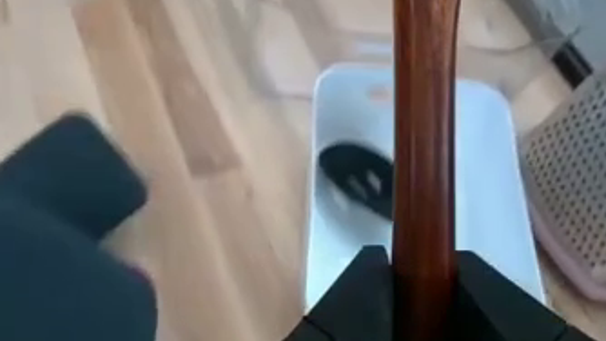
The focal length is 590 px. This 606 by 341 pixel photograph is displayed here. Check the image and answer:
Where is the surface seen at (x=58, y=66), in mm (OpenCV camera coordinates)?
(-186, -80, 474)

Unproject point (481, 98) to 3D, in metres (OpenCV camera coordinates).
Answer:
(0.128, -0.051, 0.412)

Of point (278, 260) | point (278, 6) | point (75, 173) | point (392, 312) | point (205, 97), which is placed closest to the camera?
point (392, 312)

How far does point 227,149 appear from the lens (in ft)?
1.487

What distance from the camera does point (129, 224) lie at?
0.411 m

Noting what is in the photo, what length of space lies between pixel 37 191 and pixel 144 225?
71mm

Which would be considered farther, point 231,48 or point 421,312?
point 231,48

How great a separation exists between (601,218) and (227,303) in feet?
0.839

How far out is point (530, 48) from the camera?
1.564 ft

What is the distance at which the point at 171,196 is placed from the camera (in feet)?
1.397

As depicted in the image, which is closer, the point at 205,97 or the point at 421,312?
the point at 421,312

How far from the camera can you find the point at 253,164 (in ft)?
1.474

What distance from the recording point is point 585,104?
38.2cm

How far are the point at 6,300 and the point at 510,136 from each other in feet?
1.040

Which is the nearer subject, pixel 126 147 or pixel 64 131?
pixel 64 131

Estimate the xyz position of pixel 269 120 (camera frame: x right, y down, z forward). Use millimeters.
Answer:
(-25, -39, 472)

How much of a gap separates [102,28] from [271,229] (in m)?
0.226

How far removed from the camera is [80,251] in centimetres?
31.8

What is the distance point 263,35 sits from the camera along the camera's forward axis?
0.520m

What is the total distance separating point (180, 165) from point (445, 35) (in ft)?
1.207

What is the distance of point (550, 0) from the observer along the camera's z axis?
1.638 feet

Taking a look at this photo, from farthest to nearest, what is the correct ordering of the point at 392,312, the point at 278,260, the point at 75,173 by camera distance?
the point at 278,260 → the point at 75,173 → the point at 392,312

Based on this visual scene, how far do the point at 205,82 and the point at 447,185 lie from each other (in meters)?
0.413
